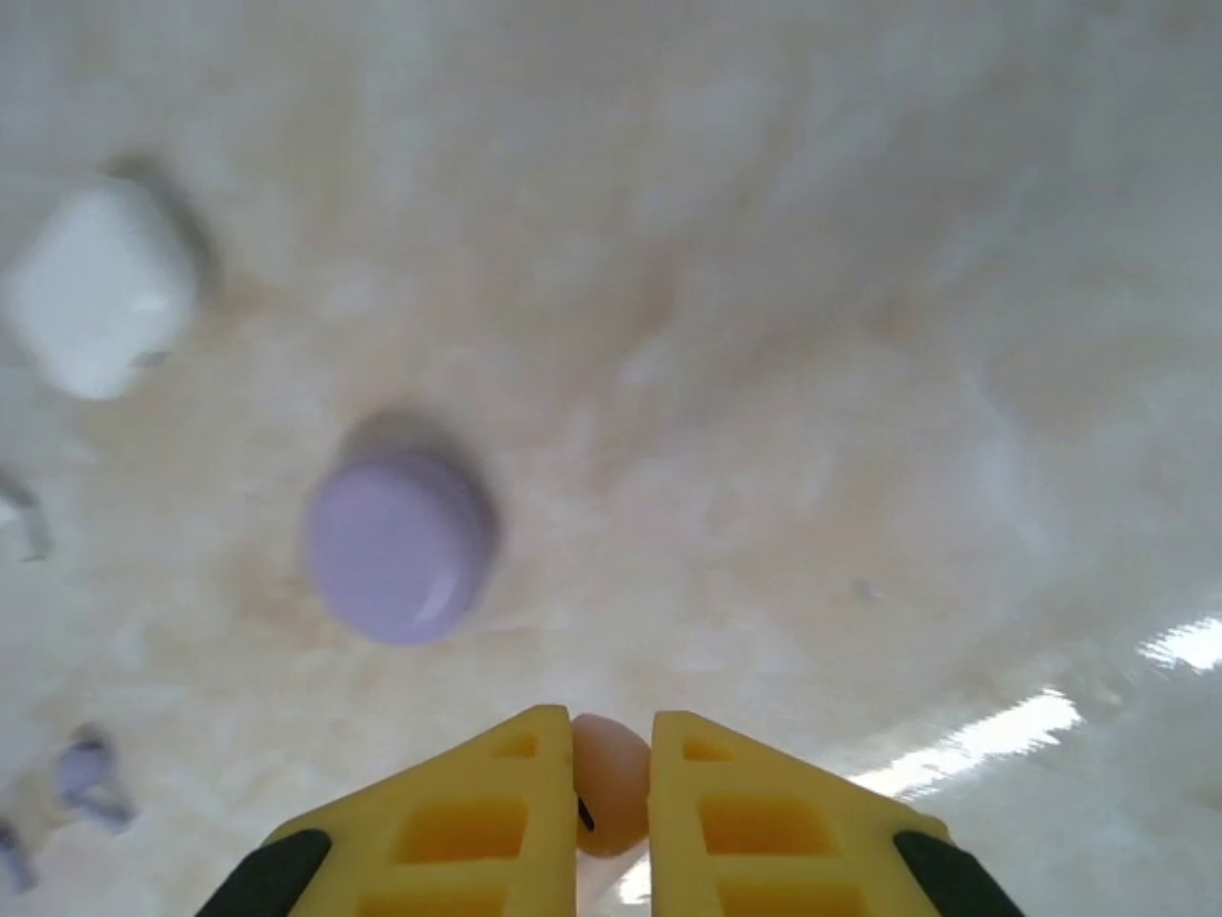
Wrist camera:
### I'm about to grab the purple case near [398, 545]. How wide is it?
4.8cm.

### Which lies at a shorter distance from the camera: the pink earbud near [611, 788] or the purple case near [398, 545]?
The pink earbud.

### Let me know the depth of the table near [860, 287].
15.4cm.

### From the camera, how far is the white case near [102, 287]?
19.6cm.

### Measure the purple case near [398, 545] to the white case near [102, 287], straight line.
10.8cm.

